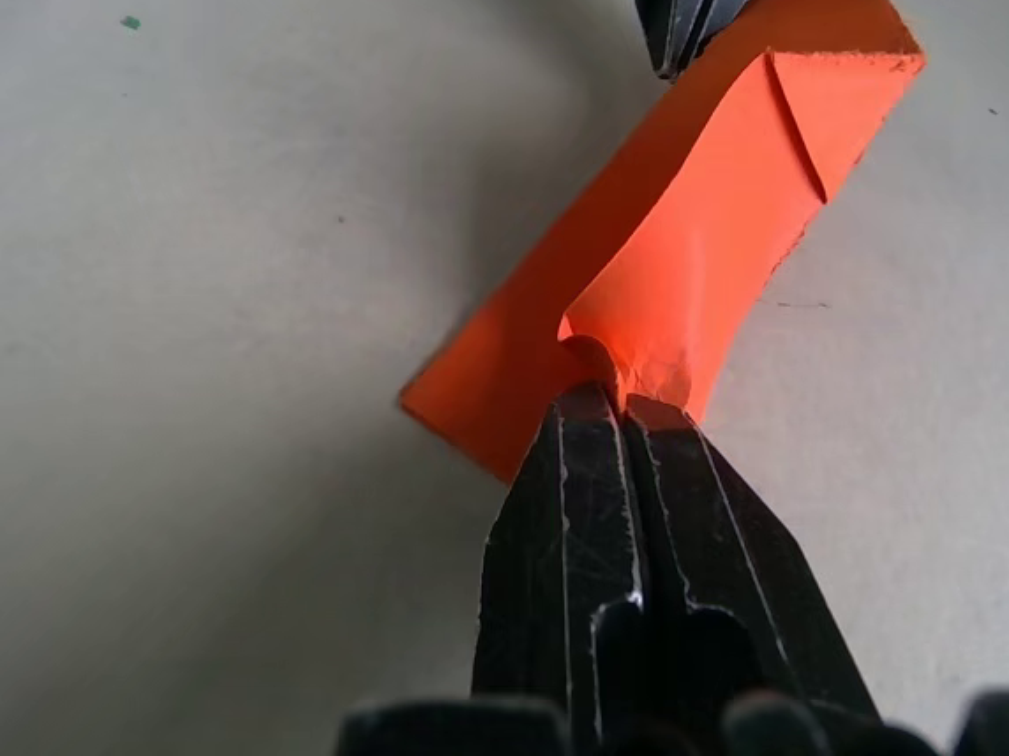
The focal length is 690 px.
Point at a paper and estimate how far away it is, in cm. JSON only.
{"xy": [632, 296], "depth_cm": 10.5}
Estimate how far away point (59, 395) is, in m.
0.082
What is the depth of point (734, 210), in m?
0.111
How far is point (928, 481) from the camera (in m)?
0.127
